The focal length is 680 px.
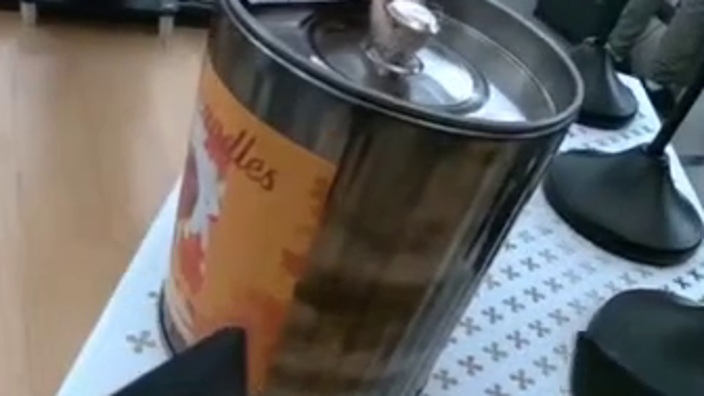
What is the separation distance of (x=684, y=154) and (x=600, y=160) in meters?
2.85

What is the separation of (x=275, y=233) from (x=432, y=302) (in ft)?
0.12

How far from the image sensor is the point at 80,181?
1.350ft

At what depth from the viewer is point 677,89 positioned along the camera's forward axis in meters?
3.08

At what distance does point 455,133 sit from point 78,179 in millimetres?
351

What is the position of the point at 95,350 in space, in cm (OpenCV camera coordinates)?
(-6.2, 3.7, 16.2)

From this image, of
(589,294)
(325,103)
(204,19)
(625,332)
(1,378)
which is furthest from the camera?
(204,19)

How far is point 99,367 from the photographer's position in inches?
6.25

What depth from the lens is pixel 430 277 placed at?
134 mm

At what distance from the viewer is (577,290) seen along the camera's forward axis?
236 millimetres

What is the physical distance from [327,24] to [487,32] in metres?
0.04

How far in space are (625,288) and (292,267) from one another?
16.1 centimetres

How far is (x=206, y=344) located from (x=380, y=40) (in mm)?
72

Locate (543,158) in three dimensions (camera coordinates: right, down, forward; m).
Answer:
(0.036, -0.007, 0.128)

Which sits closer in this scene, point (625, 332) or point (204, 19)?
point (625, 332)

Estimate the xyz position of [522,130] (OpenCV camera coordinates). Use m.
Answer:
(0.029, -0.011, 0.117)

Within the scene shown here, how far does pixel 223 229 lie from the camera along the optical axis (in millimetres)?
134

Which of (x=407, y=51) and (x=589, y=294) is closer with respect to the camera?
(x=407, y=51)

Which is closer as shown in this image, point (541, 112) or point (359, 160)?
point (359, 160)

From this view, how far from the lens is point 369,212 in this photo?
12.1 cm

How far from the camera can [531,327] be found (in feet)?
0.70

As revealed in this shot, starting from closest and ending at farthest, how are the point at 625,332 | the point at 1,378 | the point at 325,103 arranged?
the point at 325,103 < the point at 625,332 < the point at 1,378

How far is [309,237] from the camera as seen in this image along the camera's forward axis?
0.411 ft
